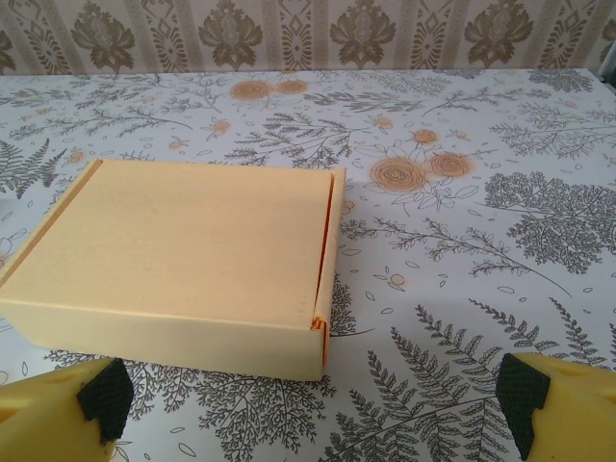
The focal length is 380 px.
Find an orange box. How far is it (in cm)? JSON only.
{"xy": [183, 260], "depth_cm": 17.1}
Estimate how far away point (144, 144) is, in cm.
30.9
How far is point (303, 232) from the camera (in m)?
0.181
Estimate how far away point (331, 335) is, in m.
0.190
